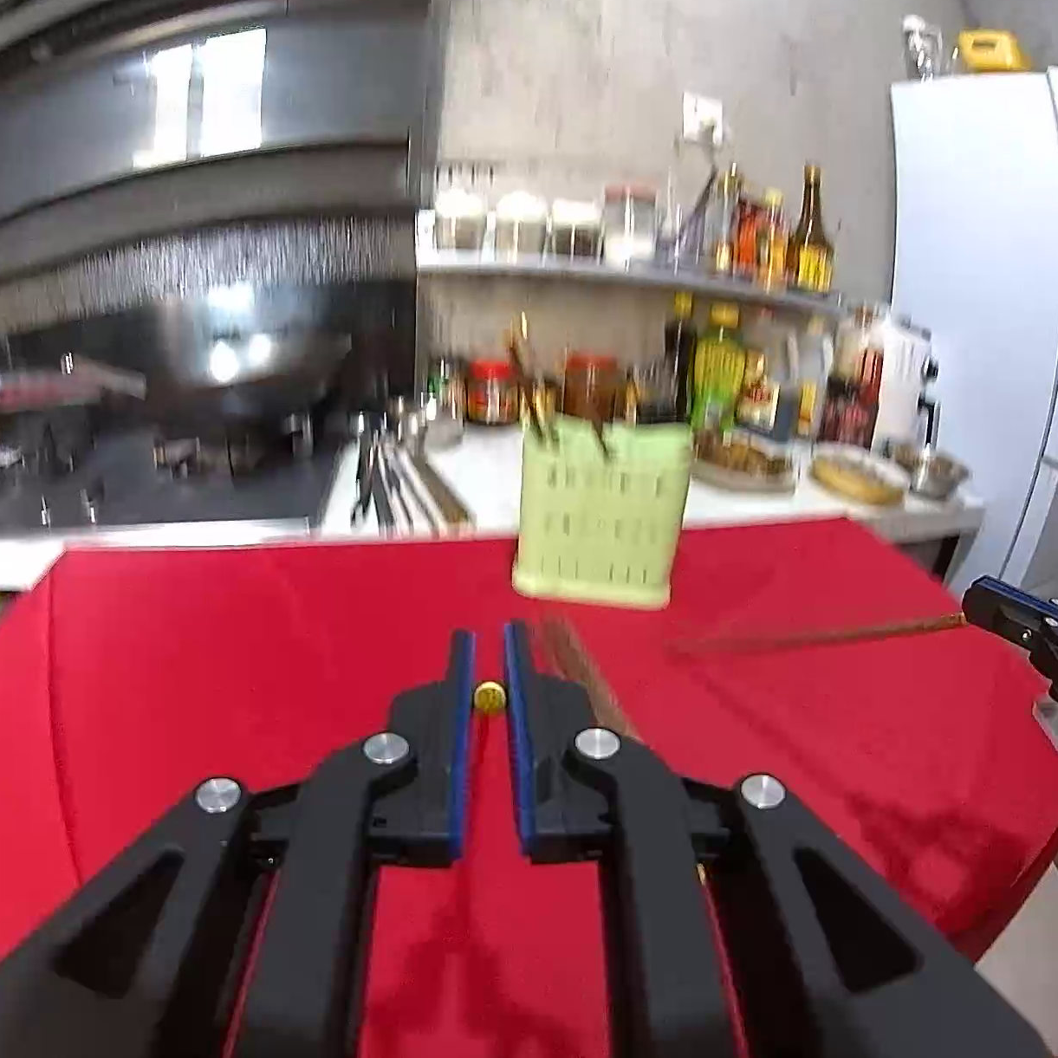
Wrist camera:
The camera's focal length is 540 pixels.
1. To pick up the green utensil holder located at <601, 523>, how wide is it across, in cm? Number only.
13.2
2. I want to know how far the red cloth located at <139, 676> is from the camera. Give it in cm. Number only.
32.4
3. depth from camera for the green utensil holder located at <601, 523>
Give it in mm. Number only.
421
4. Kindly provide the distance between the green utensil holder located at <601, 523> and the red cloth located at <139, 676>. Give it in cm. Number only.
38.0
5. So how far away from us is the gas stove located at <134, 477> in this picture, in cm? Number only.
65.0
